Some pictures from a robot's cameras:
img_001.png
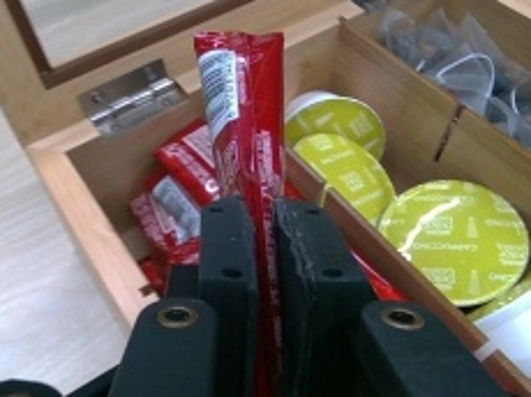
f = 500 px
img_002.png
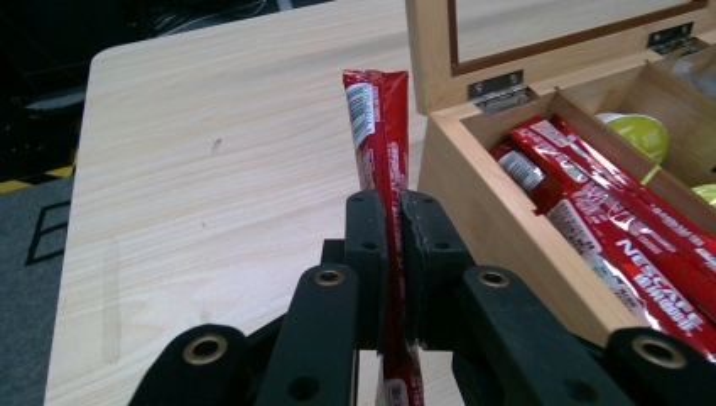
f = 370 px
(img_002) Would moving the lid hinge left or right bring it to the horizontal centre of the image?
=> left
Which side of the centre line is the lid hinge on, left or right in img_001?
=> left
